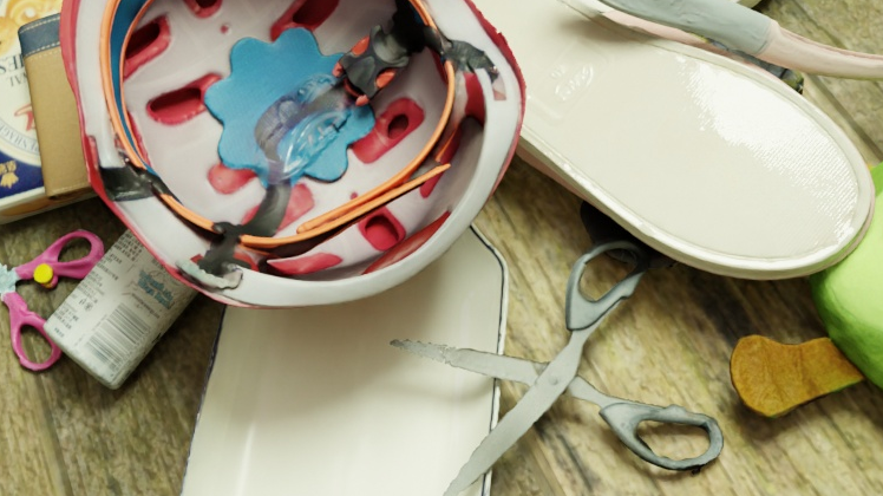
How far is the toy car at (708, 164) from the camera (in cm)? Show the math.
Edges: (551, 102), (833, 205)
Actual size ~ 17.1 cm
Size in the image = sqrt((833 - 551)**2 + (205 - 102)**2) = 300 px
Focal length ~ 1080 px
Distance = focal length * actual size / size in the image = 1080 * 17.1 / 300 = 61.6 cm
